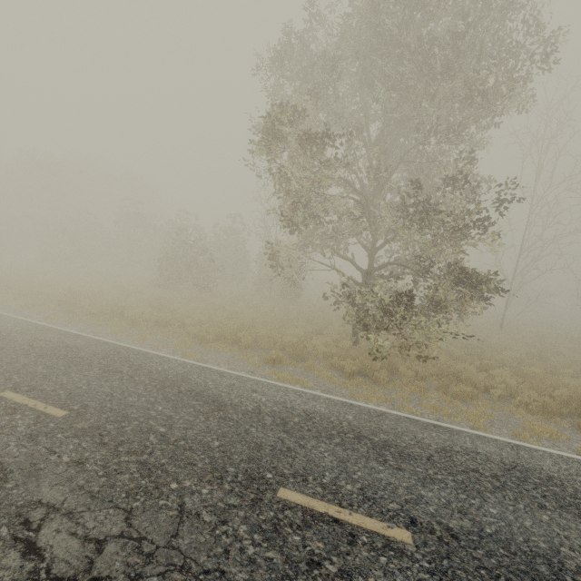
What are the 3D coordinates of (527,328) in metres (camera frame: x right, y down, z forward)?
(18.41, 2.92, 22.53)

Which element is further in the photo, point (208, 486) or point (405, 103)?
point (405, 103)

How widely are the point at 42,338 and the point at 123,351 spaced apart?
2.62 m

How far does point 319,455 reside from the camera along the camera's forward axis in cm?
500

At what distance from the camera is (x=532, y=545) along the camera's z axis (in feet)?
12.3

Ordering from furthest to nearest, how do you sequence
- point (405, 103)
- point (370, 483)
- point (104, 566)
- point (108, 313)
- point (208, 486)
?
point (108, 313) → point (405, 103) → point (370, 483) → point (208, 486) → point (104, 566)

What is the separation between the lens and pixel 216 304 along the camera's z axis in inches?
704

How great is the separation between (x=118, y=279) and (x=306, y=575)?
23.8 meters

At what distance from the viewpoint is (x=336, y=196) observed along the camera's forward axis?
9.77 metres

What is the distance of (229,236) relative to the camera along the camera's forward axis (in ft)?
93.6

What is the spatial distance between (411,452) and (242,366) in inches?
212

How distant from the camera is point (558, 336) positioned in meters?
20.7

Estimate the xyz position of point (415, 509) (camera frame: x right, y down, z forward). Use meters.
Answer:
(1.76, 3.08, 4.09)

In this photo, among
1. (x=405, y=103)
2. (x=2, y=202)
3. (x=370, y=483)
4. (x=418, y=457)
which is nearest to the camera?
(x=370, y=483)

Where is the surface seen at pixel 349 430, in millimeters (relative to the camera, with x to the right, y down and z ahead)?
(1193, 2857, 5918)

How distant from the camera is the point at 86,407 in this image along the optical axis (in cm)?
554

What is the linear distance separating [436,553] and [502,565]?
2.52 feet

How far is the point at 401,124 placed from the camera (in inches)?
468

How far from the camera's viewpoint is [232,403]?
6402mm

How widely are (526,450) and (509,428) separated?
1.34m

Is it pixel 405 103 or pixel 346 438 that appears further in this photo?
pixel 405 103

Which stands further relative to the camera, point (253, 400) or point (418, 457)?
point (253, 400)

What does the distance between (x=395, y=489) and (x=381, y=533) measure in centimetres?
89
